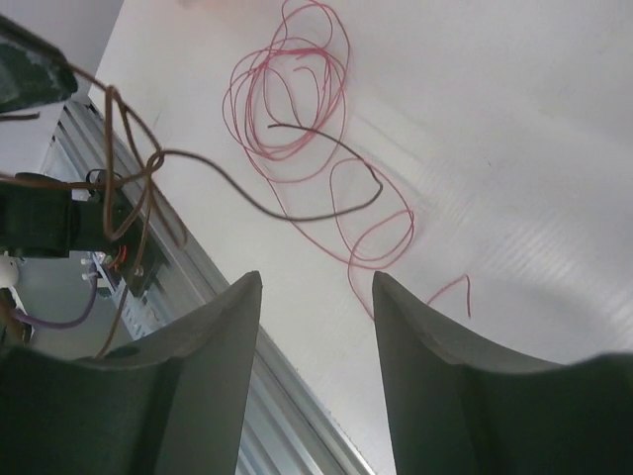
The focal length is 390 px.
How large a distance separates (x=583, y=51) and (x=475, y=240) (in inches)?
5.26

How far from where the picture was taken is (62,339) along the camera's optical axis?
0.592m

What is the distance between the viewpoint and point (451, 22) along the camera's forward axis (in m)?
0.287

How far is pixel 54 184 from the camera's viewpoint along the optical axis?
0.406 meters

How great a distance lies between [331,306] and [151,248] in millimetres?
257

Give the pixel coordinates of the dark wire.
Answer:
(307, 219)

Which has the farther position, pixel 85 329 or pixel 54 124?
pixel 54 124

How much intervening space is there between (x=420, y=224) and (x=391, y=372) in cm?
18.3

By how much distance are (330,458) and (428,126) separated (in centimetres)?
27.4

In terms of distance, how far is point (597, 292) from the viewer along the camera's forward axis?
223mm

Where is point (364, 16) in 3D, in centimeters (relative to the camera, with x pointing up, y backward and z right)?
(18.8, -32.9, 3.8)

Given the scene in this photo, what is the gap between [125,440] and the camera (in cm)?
5.4

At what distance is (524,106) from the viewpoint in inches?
10.03

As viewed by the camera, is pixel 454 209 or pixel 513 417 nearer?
pixel 513 417

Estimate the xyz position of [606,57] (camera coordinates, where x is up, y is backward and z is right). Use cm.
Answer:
(10.8, -23.4, 17.5)

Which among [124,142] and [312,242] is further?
[124,142]

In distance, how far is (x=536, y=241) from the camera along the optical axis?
242 millimetres

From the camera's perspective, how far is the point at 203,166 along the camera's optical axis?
428 mm
